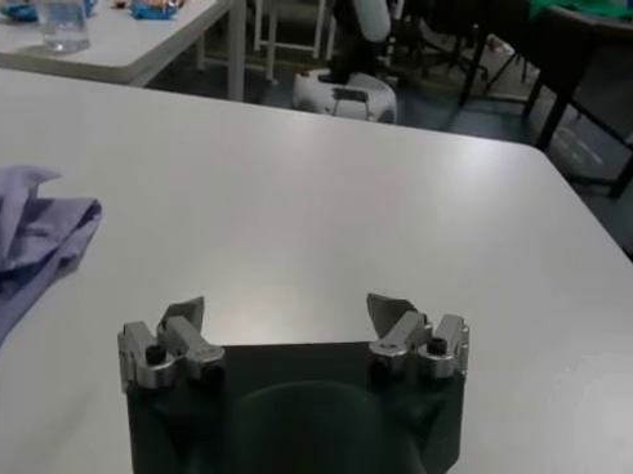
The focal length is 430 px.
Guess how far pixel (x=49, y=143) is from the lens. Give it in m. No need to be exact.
I'd estimate 0.43 metres.
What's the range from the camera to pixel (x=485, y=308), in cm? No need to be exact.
It's about 32 centimetres away.
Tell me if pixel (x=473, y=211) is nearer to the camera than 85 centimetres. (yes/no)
Yes
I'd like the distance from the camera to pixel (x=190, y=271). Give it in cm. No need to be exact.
It's 31 centimetres away.
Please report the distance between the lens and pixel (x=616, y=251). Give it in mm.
Roughly 409 millimetres.
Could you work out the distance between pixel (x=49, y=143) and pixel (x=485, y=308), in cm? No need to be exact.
Looks like 44 centimetres.
